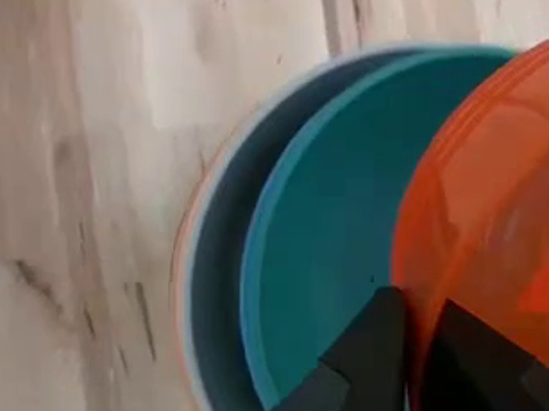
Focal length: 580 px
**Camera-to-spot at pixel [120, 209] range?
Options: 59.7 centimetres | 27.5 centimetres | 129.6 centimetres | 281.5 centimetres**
27.5 centimetres

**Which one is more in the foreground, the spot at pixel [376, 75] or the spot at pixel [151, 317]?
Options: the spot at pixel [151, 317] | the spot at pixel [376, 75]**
the spot at pixel [376, 75]

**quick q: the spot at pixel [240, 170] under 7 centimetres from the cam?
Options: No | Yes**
No

